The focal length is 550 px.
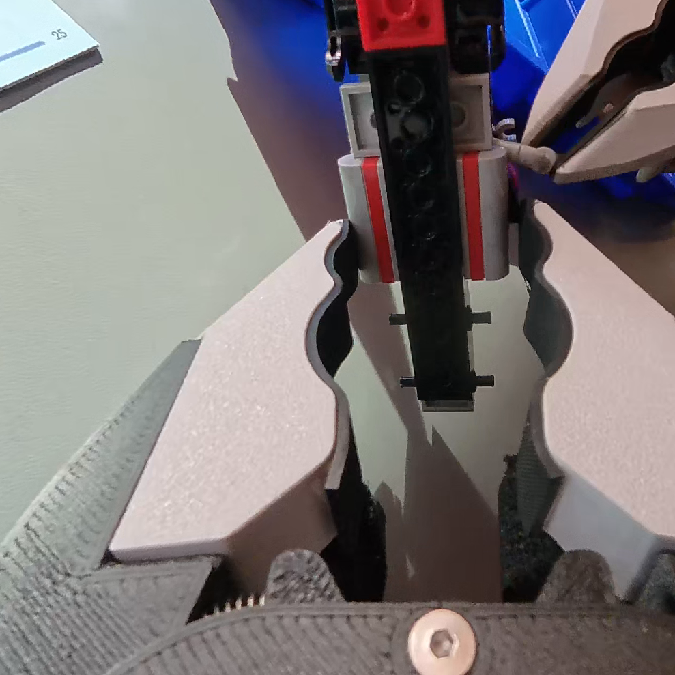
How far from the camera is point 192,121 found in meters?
0.179

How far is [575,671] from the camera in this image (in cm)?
4.9

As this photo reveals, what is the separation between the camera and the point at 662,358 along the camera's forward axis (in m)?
0.080

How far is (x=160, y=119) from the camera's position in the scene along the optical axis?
0.563 feet

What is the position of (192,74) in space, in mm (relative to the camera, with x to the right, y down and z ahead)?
(-45, -90, 186)

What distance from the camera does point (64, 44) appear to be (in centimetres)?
15.9

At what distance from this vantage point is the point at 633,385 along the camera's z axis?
0.077 meters

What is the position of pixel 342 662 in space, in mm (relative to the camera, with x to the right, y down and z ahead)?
(2, 28, 54)

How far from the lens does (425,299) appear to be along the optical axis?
0.134 m

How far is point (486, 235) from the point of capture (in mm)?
123

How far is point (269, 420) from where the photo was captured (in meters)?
0.083
